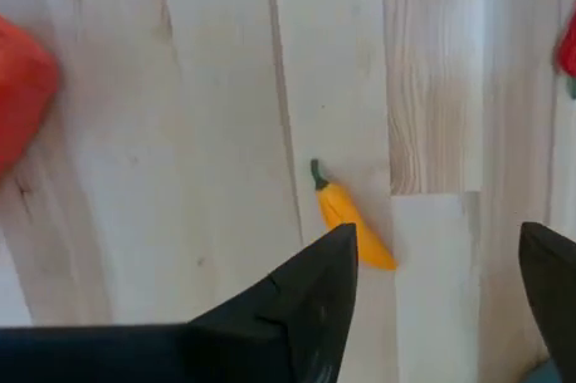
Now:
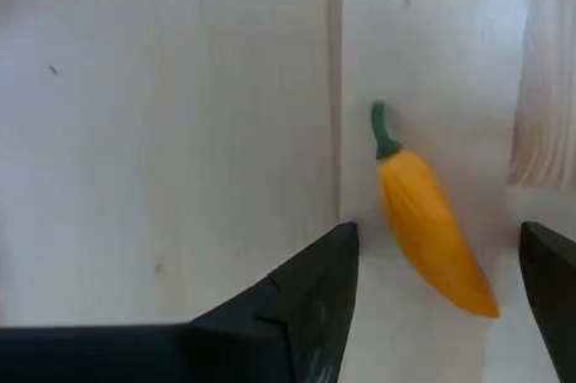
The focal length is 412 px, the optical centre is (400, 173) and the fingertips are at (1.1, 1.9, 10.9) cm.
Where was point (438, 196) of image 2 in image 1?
[350, 207]
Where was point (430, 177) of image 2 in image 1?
[346, 197]
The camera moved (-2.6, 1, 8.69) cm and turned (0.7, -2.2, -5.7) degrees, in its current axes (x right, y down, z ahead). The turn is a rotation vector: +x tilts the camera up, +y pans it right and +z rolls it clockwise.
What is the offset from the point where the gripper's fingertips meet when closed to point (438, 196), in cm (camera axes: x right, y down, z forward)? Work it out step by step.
In image 1: (350, 207)
Lens distortion: small
With the camera's turn undone = (350, 207) rotated by (-0.7, 2.2, 5.7) degrees = (363, 208)
Disparity in x = 363 - 438 = -75 px
Pixels from centre = 363 - 400 = -37 px
Depth = (focal length · move right - pixels from centre · move ahead) / disparity = (412 · (-2.6) - (-37) · 8.69) / (-75) = (-1071.2 - (-321.53)) / (-75) = -749.67 / (-75) = 10.0 cm
Right of the camera = (x - centre x) · depth / focal length = (438 - 400) · 10.0 / 412 = 0.9 cm
Down from the camera = (y - centre y) · depth / focal length = (196 - 173) · 10.0 / 412 = 0.6 cm
Offset = (right, down, depth) - fingertips = (0.9, 0.6, 10.0) - (1.1, 1.9, 10.9) = (-0.2, -1.3, -0.9) cm
Between the fingers? maybe
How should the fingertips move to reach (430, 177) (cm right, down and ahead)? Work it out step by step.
In image 1: (346, 197)
Lens distortion: small
With the camera's turn undone = (346, 197) rotated by (-0.7, 2.2, 5.7) degrees = (360, 197)
Disparity in x = 360 - 430 = -70 px
Pixels from centre = 360 - 400 = -40 px
Depth = (focal length · move right - pixels from centre · move ahead) / disparity = (412 · (-2.6) - (-40) · 8.69) / (-70) = (-1071.2 - (-347.6)) / (-70) = -723.6 / (-70) = 10.3 cm
Right of the camera = (x - centre x) · depth / focal length = (430 - 400) · 10.3 / 412 = 0.8 cm
Down from the camera = (y - centre y) · depth / focal length = (177 - 173) · 10.3 / 412 = 0.1 cm
Offset = (right, down, depth) - fingertips = (0.8, 0.1, 10.3) - (1.1, 1.9, 10.9) = (-0.3, -1.8, -0.6) cm
Between the fingers? no
